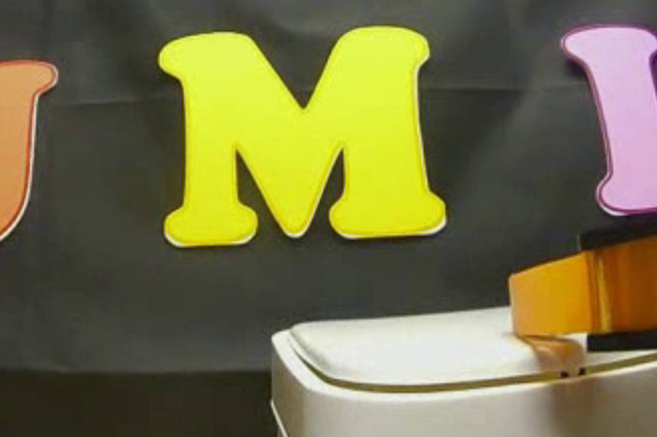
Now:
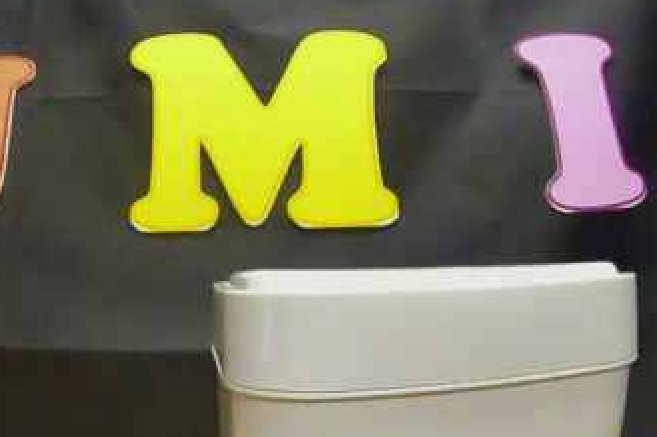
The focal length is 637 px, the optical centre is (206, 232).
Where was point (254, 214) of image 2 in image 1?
[295, 225]
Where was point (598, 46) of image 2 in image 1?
[645, 40]
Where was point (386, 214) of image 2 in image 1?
[432, 221]
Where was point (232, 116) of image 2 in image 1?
[269, 120]
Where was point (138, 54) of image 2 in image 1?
[167, 57]
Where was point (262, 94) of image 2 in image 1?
[300, 96]
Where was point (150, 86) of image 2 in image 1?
[181, 90]
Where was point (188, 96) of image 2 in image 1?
[221, 100]
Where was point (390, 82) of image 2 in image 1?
[433, 81]
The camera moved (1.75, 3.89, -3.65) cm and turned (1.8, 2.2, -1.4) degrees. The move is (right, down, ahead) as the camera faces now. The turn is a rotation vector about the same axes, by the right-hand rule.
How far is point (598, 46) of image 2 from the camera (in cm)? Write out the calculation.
In image 1: (645, 40)
Lens distortion: too large to triangulate
Depth by eye ≈ 73.8 cm
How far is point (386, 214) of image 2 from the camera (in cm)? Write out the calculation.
In image 1: (432, 221)
Lens distortion: too large to triangulate
Depth by eye ≈ 74.2 cm
